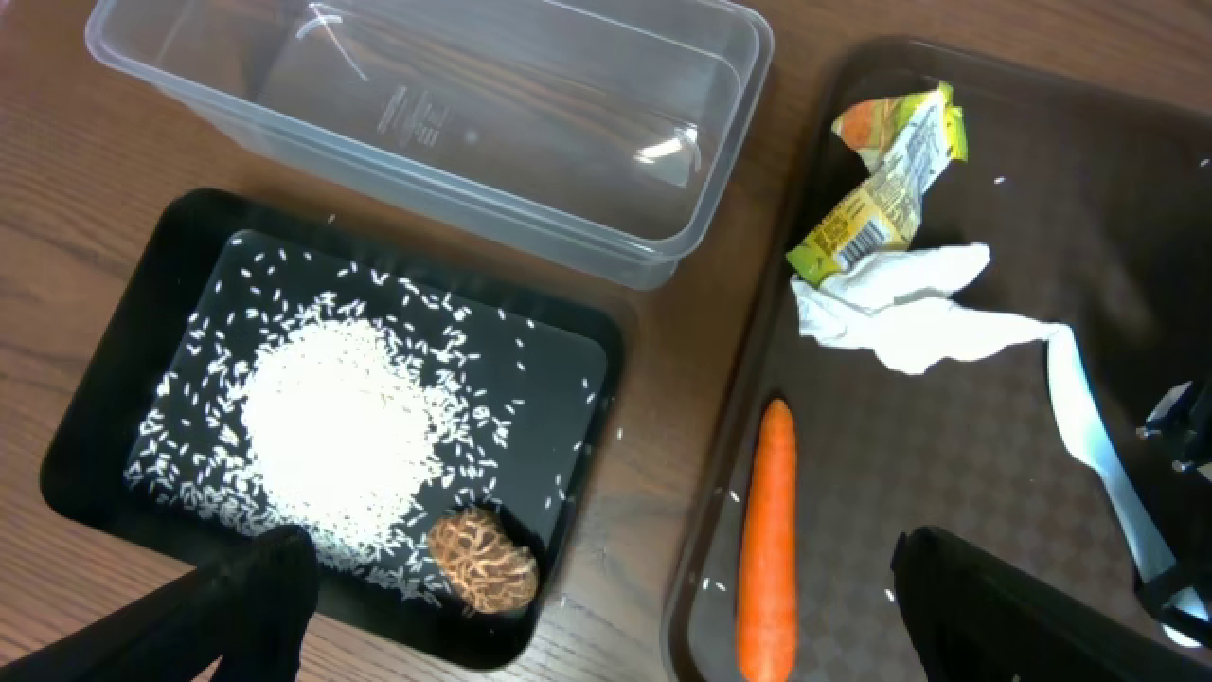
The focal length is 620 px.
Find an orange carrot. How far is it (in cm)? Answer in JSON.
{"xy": [767, 626], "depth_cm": 30.1}
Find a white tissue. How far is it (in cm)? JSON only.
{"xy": [881, 309], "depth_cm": 32.6}
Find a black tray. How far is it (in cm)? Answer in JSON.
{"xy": [213, 220], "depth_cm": 36.8}
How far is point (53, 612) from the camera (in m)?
0.341
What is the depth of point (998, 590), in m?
0.073
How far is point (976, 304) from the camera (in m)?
0.356
